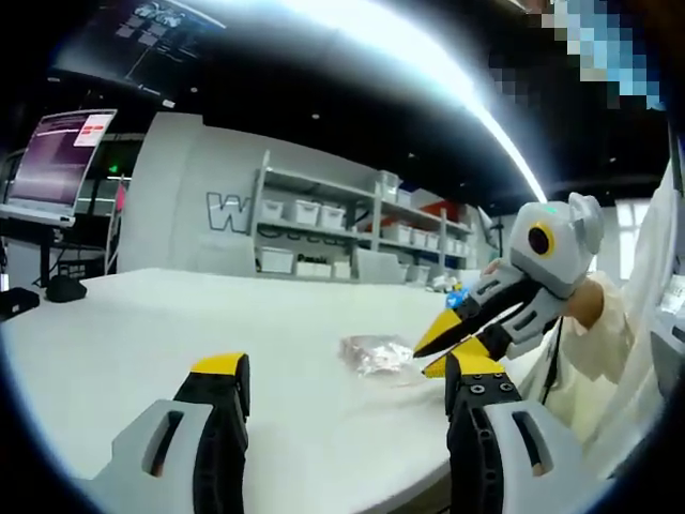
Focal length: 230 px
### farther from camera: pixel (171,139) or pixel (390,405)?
Pixel (171,139) is more distant.

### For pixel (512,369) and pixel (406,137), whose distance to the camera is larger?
Pixel (406,137).

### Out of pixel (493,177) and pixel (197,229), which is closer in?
That would be pixel (197,229).

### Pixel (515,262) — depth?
Roughly 0.18 metres from the viewpoint.

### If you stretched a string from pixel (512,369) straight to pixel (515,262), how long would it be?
The distance is about 0.13 metres.

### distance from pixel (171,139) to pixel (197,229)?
Somewhere around 1.34 metres.

